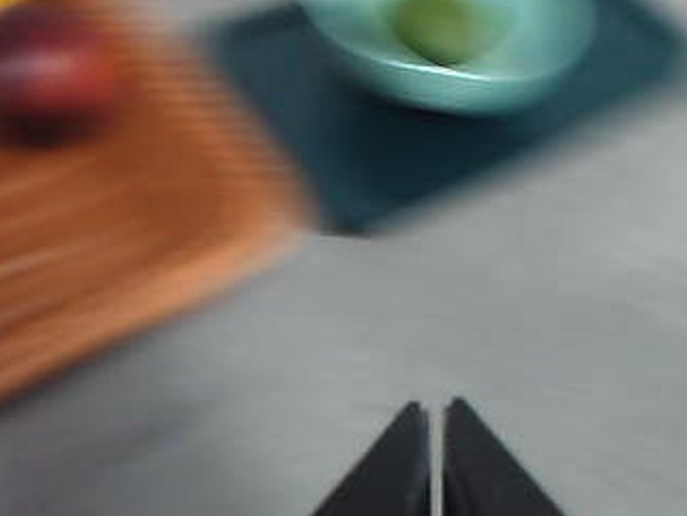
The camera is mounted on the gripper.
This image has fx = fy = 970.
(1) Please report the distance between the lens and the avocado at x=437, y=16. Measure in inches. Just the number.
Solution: 19.6
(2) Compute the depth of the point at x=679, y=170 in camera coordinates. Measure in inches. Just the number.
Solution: 20.1
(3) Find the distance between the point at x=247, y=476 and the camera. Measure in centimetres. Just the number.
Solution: 40.7
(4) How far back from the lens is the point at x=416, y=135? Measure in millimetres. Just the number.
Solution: 514
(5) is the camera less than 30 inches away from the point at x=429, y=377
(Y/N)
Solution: Y
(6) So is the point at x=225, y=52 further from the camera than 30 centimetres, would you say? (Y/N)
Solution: Y
